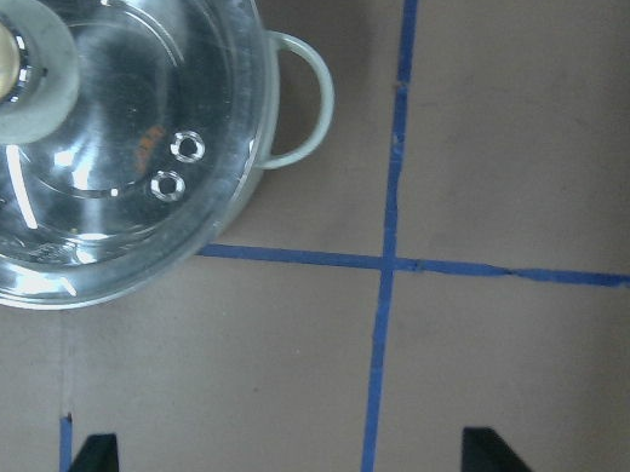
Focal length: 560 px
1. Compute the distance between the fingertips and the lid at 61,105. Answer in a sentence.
The lid at 61,105 sits 18.6 centimetres from the gripper's fingertips.
